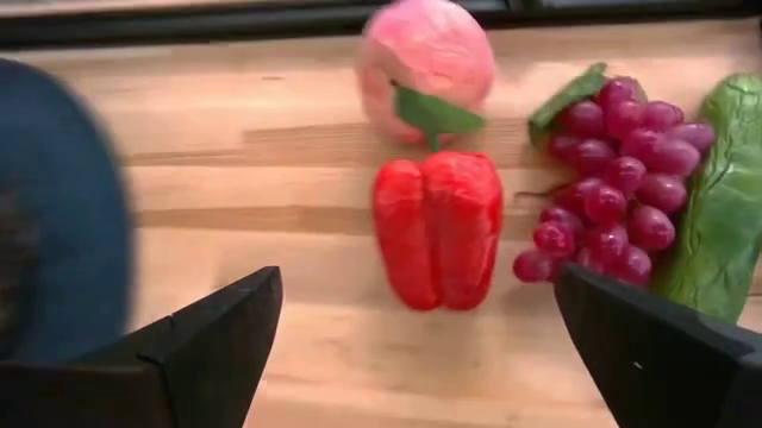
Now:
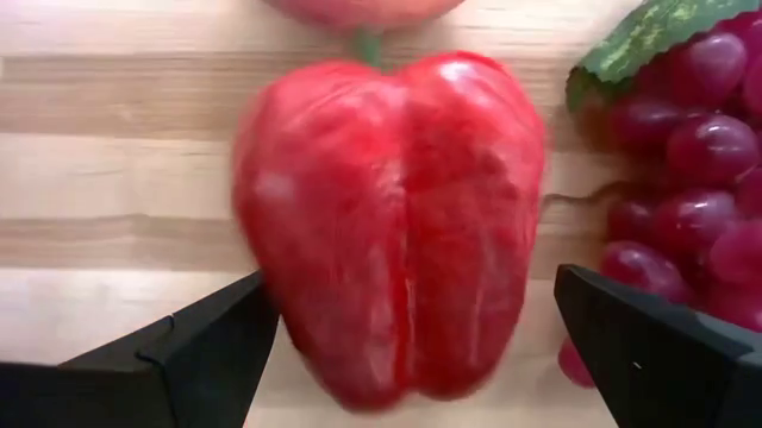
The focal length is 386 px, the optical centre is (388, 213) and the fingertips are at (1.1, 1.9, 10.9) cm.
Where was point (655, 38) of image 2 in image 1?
[559, 104]
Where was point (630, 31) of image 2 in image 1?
[551, 102]
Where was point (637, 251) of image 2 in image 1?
[559, 209]
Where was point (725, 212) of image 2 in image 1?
[595, 187]
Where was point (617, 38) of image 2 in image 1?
[547, 106]
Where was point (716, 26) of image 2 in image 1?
[585, 97]
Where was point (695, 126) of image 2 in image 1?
[578, 145]
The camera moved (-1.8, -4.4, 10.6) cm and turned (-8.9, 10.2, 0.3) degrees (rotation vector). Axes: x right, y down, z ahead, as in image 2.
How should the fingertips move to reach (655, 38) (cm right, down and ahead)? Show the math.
In image 1: (559, 104)
Lens distortion: small
Corrected for the turn = (559, 104) rotated by (8.9, -10.2, -0.3) degrees = (488, 44)
Parallax in x = 488 - 655 = -167 px
Pixels from centre = 488 - 388 = 100 px
Depth = (focal length * move right - pixels from centre * move ahead) / parallax = (386 * (-1.8) - 100 * 10.6) / (-167) = (-694.8 - 1060) / (-167) = -1754.8 / (-167) = 10.5 cm
Right of the camera = (x - centre x) * depth / focal length = (655 - 388) * 10.5 / 386 = 7.3 cm
Down from the camera = (y - centre y) * depth / focal length = (38 - 213) * 10.5 / 386 = -4.8 cm
From the fingertips = (right, down, depth) - fingertips = (7.3, -4.8, 10.5) - (1.1, 1.9, 10.9) = (6.2, -6.7, -0.4) cm
Between the fingers? no
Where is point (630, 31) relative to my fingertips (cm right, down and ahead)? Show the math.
In image 1: (551, 102)
Lens distortion: small
Corrected for the turn = (551, 102) rotated by (8.9, -10.2, -0.3) degrees = (481, 41)
Parallax in x = 481 - 630 = -149 px
Pixels from centre = 481 - 388 = 93 px
Depth = (focal length * move right - pixels from centre * move ahead) / parallax = (386 * (-1.8) - 93 * 10.6) / (-149) = (-694.8 - 985.8) / (-149) = -1680.6 / (-149) = 11.3 cm
Right of the camera = (x - centre x) * depth / focal length = (630 - 388) * 11.3 / 386 = 7.1 cm
Down from the camera = (y - centre y) * depth / focal length = (31 - 213) * 11.3 / 386 = -5.3 cm
From the fingertips = (right, down, depth) - fingertips = (7.1, -5.3, 11.3) - (1.1, 1.9, 10.9) = (6.0, -7.2, 0.4) cm
Between the fingers? no
